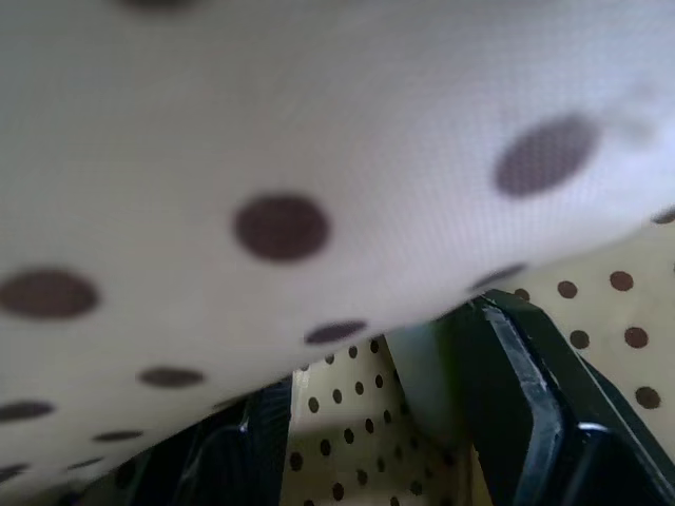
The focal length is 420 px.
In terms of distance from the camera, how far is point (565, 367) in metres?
0.062

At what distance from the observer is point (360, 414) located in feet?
0.386

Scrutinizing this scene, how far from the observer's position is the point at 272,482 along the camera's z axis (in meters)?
0.075

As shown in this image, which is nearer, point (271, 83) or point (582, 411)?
point (271, 83)

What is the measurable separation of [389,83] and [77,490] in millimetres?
75

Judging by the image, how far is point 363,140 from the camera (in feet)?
0.094

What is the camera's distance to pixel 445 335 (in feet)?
0.291

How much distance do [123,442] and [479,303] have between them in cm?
6.2

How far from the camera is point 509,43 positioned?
0.037m

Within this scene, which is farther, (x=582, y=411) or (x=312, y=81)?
(x=582, y=411)

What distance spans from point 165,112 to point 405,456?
0.111m

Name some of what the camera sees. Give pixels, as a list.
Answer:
- light green marker [422, 370]

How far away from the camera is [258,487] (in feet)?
0.227

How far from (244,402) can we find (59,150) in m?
0.046

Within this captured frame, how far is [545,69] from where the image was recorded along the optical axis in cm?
3.9

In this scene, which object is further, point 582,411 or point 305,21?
point 582,411

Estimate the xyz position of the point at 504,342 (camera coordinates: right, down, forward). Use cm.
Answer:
(2.8, 1.4, 6.7)

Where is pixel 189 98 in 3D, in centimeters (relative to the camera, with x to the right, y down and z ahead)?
(-0.9, -1.0, 2.7)
